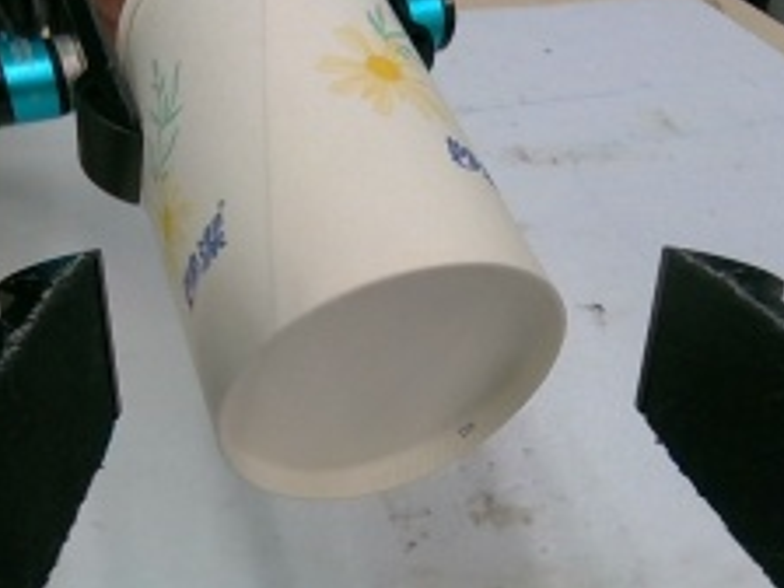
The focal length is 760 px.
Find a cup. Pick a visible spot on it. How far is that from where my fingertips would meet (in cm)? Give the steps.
Where the fingertips would meet: at (378, 382), depth ≈ 11.2 cm
Cup: at (365, 299), depth ≈ 9.2 cm
Ahead = object depth - fingertip depth = 9.2 - 11.2 = -2.0 cm
Right of the fingertips ≈ -0.3 cm
Down from the fingertips ≈ -1.1 cm
Straight-line distance = √(ahead² + right² + down²) = √((-2.0)² + (-0.3)² + (-1.1)²) = 2.3 cm
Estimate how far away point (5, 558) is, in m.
0.076
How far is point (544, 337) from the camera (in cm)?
11.1
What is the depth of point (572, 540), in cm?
24.8
